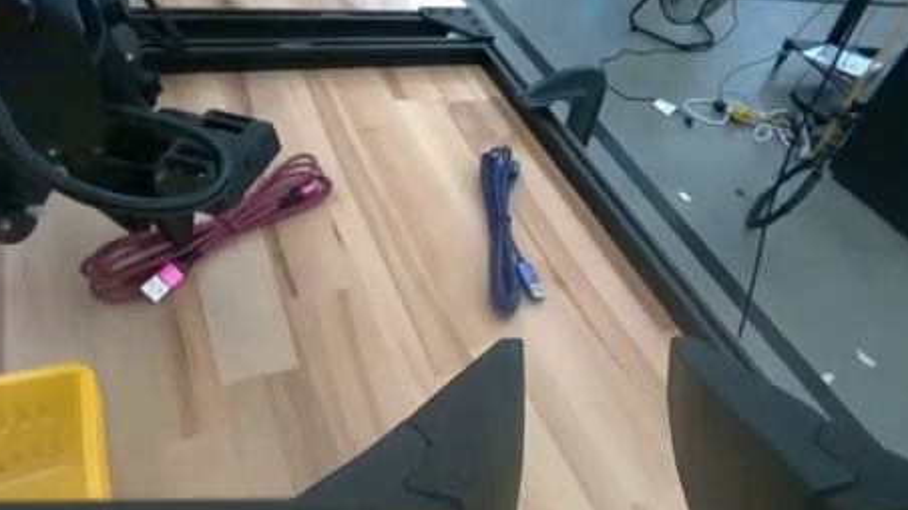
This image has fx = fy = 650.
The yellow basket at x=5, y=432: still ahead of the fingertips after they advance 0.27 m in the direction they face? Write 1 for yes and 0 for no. 0
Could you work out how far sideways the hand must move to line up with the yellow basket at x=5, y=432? Left: 22.8 cm
